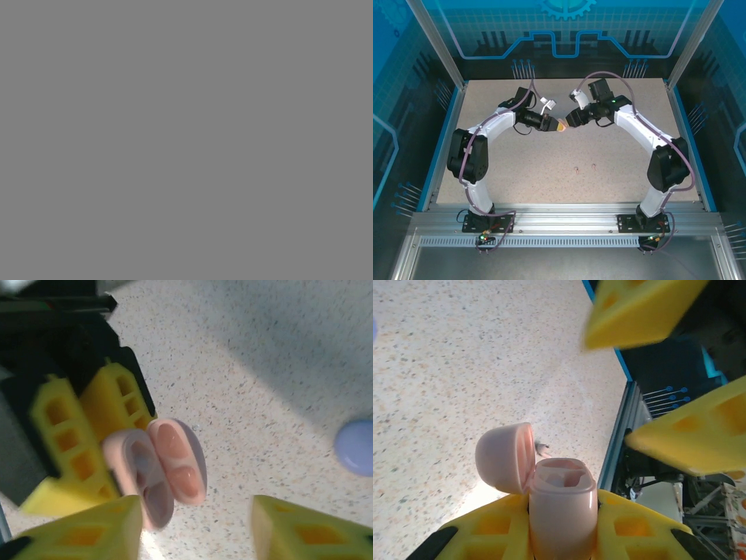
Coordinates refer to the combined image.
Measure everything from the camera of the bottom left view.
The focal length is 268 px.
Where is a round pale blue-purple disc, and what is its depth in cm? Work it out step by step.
Position in the image: (368, 447)
Edge pixels: (366, 419), (366, 476)
Size in pixels = 476 - 419 = 57 px
True size ~ 4.9 cm
Distance from the camera = focal length * true size / size in pixels = 268 * 4.9 / 57 = 23.0 cm
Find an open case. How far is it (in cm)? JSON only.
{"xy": [157, 471], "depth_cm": 12.4}
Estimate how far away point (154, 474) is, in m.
0.121
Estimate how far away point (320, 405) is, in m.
0.265
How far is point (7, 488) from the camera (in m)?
0.096
